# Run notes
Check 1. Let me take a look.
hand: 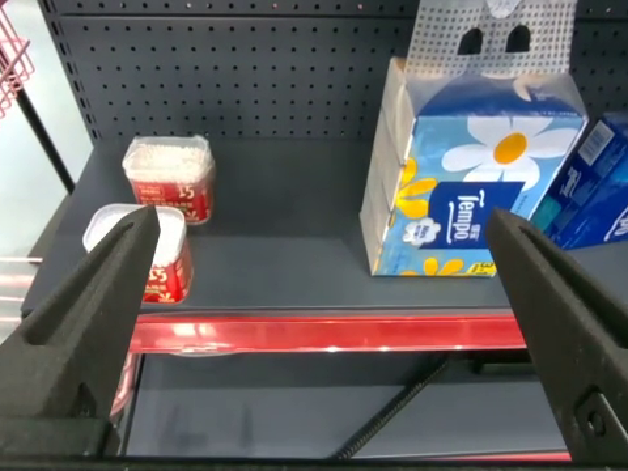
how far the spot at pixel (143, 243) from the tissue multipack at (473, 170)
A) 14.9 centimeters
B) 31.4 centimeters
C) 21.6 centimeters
B
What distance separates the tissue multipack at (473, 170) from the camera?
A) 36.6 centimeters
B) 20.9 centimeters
A
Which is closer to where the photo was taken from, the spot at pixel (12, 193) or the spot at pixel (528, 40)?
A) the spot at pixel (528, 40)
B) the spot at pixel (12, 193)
A
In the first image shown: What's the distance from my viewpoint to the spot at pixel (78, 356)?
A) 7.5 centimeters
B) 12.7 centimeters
A
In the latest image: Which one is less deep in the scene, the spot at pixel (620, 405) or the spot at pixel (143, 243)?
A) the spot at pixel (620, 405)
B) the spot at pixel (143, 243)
A
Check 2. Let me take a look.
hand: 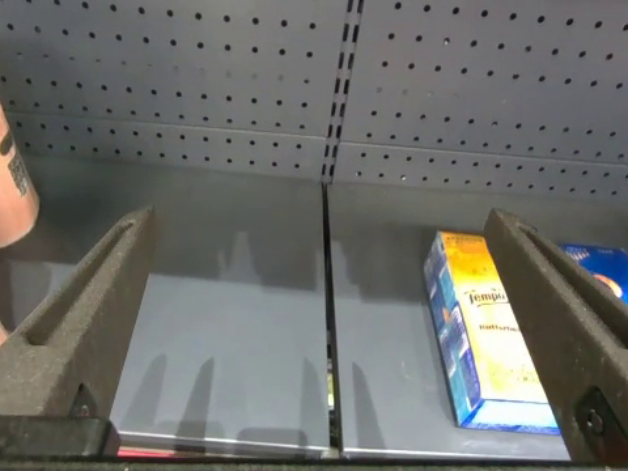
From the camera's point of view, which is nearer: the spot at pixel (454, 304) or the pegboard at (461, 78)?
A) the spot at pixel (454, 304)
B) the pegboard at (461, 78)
A
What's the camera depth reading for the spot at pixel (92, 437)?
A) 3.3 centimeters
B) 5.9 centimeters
B
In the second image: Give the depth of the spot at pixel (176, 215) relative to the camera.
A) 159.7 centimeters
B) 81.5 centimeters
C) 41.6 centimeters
C
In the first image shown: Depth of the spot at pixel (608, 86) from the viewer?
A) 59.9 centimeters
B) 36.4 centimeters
A
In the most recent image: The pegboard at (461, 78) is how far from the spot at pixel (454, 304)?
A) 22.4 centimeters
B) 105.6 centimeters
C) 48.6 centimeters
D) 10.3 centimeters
A
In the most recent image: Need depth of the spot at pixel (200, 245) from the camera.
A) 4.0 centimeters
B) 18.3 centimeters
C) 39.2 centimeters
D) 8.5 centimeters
C
